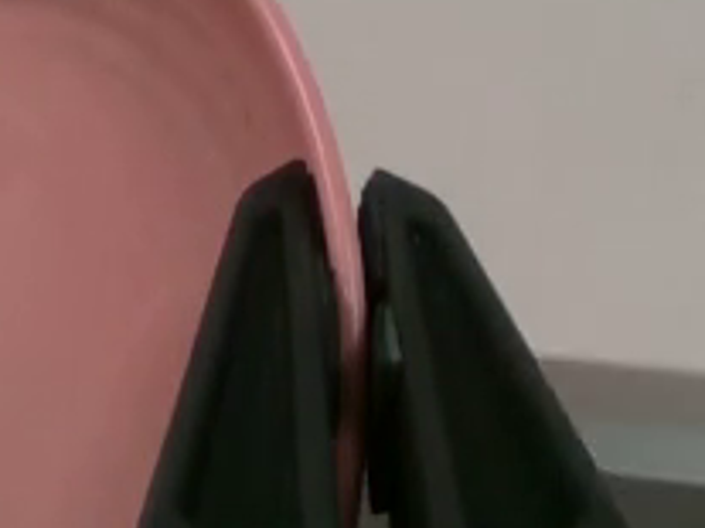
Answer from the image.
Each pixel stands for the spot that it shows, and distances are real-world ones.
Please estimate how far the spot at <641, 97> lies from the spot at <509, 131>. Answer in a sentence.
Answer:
The actual distance between the spot at <641, 97> and the spot at <509, 131> is close to 41 mm.
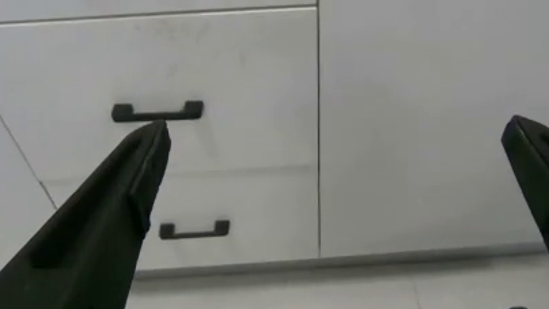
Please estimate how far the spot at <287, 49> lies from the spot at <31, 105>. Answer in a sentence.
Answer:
The actual distance between the spot at <287, 49> and the spot at <31, 105> is close to 306 mm.
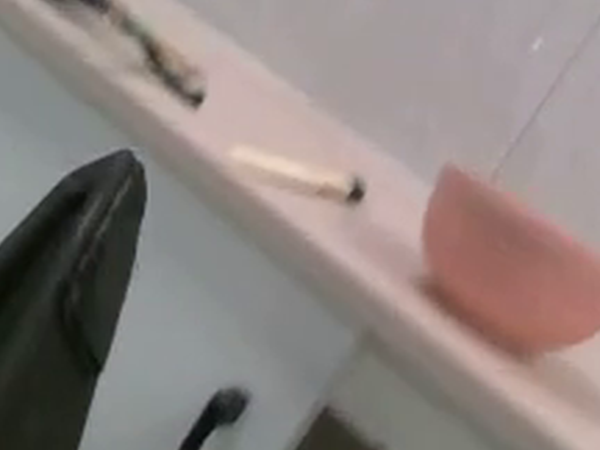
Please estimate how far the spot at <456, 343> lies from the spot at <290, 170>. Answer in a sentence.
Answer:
The actual distance between the spot at <456, 343> and the spot at <290, 170> is close to 179 mm.
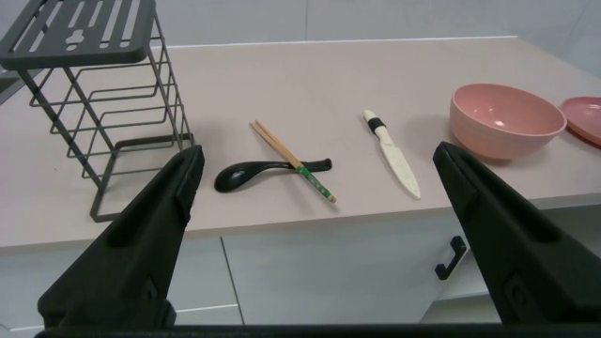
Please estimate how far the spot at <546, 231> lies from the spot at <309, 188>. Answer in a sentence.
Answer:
The actual distance between the spot at <546, 231> and the spot at <309, 188> is close to 339 mm.
